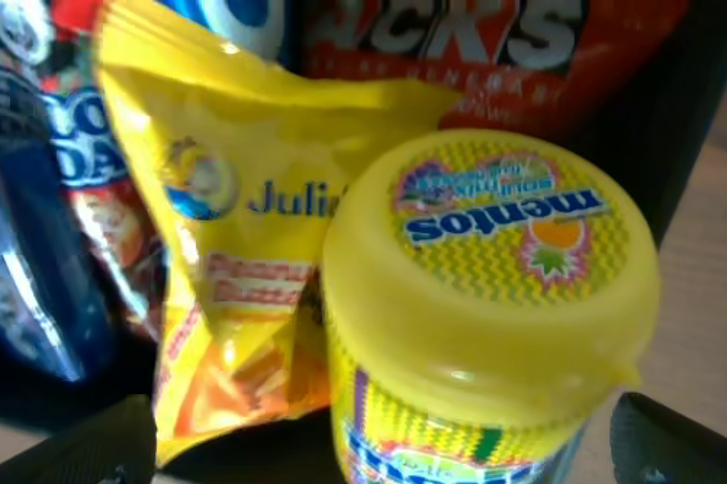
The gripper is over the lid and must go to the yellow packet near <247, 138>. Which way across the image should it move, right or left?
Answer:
left
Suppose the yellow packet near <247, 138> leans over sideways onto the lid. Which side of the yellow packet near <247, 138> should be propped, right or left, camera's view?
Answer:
right
